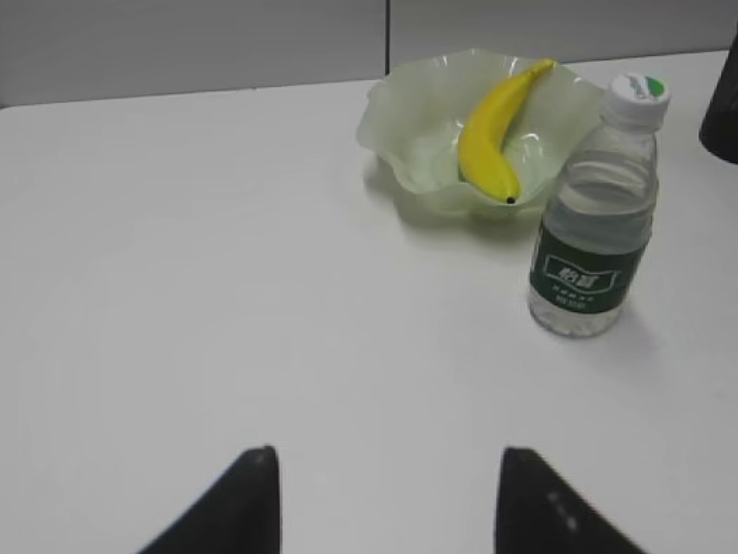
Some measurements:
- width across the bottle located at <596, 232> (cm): 5.9
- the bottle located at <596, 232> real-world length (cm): 17.1
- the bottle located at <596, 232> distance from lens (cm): 39.9
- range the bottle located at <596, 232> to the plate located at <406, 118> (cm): 26.0
